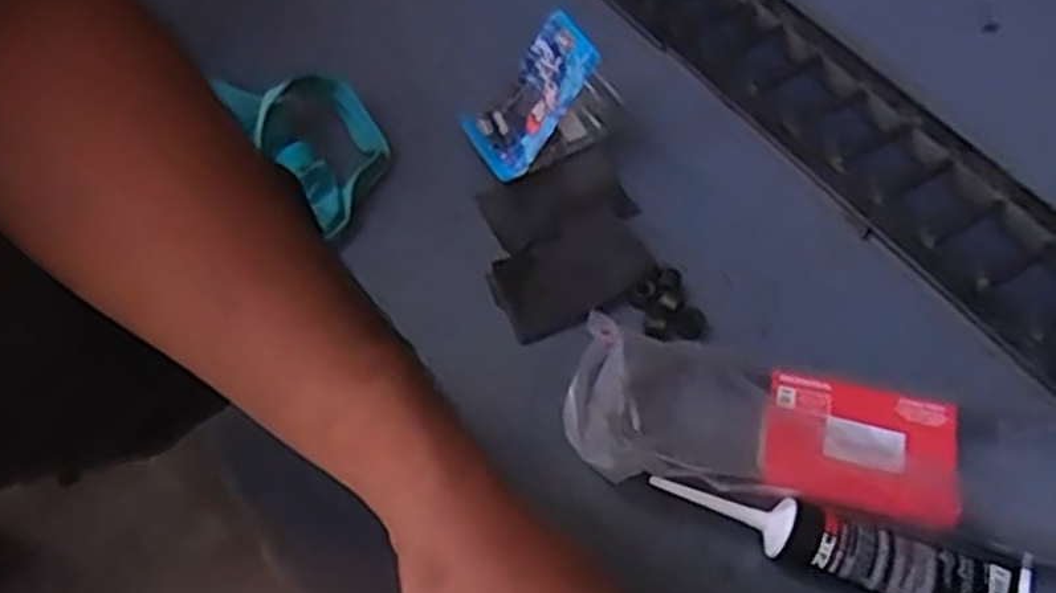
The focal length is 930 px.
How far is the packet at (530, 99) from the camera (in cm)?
73.6
